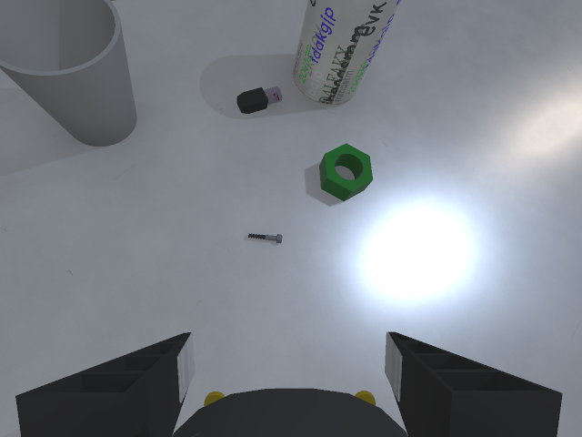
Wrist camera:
- For this image, determine the depth of the surface at (219,339). Measure in centimetres. Number only.
= 23.6
- What depth does the camera see the surface at (56,228) at? Measure in centimetres. Number only.
= 24.4
- Could you tell me how far apart the nut seen at (350,162) and the bolt seen at (267,237) really are? Measure in centimetres. Number only.
= 9.8
- What is the distance between the camera and the nut seen at (350,162)? Measure in centimetres. Number only.
= 29.4
